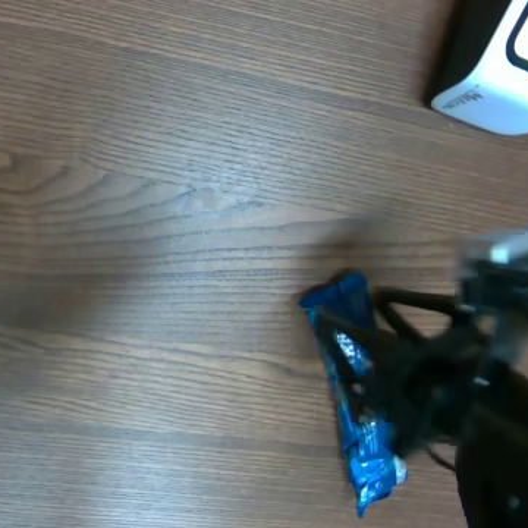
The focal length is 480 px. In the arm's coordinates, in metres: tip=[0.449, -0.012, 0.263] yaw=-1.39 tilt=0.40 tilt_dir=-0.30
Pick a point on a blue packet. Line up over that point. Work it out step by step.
Blue packet: at (341, 299)
Where the gripper would land: (129, 274)
Error right in the image ≈ 0.165 m
Error up in the image ≈ -0.020 m
Image right, in the arm's axes = (cos(yaw), sin(yaw)) = (cos(-1.39), sin(-1.39)) = (0.180, -0.984)
Image up, in the arm's axes = (-sin(yaw), cos(yaw)) = (0.984, 0.180)
Move = error right × image right + error up × image up = 0.165 × (0.180, -0.984) + (-0.020) × (0.984, 0.180) = (0.010, -0.166) m
New position = tip + move = (0.449, -0.012) + (0.010, -0.166) = (0.459, -0.178) m
Length of the move = √(0.010² + (-0.166)²) = 0.166 m
Lined up before the move (within 0.02 m)? 0.166 ≥ 0.02, so no
